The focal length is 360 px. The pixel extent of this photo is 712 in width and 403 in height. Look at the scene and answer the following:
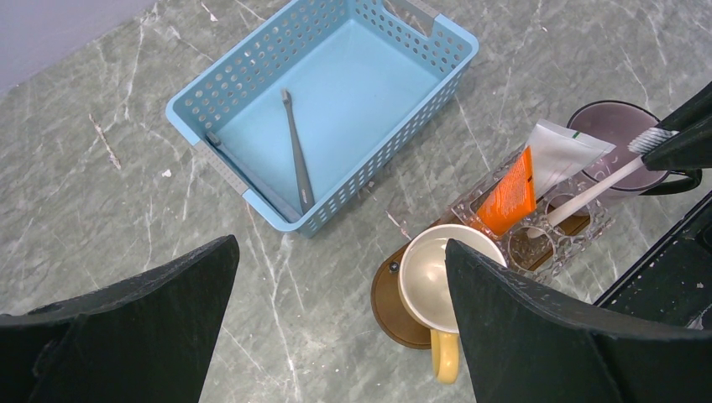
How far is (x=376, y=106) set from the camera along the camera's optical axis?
46.8 centimetres

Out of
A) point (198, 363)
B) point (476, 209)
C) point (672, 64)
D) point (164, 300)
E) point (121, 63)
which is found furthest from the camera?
point (121, 63)

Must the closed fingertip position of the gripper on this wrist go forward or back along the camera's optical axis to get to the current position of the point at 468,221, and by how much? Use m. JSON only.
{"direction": "forward", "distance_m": 0.154}

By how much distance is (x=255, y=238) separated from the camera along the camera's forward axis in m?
0.42

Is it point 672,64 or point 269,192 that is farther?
point 672,64

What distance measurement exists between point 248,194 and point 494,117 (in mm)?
314

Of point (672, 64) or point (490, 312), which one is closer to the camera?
point (490, 312)

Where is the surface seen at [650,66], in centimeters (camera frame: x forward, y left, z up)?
(46.5, -38.3, 17.8)

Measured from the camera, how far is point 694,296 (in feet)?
1.22

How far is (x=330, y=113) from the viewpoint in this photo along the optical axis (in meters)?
0.47

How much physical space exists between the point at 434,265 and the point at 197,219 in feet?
0.94

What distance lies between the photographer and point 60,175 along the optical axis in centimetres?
46.7

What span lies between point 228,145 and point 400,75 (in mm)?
242

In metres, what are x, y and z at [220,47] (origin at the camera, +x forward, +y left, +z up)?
(0.519, 0.194, 0.225)

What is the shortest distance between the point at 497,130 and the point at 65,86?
0.60 m

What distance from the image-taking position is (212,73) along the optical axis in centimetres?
40.4

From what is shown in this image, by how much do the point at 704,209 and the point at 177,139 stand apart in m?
0.63

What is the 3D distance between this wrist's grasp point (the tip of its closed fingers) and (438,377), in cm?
17.1

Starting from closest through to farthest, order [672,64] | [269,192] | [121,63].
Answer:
1. [269,192]
2. [672,64]
3. [121,63]

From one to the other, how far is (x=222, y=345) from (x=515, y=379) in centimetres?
37.0

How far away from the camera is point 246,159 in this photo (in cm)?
45.5

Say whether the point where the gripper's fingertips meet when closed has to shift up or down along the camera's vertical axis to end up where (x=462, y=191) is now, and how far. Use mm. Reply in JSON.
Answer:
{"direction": "up", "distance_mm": 33}

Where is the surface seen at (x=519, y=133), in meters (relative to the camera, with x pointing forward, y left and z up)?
(0.446, -0.203, 0.086)

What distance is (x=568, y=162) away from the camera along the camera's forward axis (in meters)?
0.26

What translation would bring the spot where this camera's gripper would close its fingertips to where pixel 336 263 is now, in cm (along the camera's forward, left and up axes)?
(25.9, 1.5, -4.9)

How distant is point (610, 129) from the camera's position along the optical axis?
0.35 metres

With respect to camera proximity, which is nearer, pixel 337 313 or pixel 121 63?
pixel 337 313
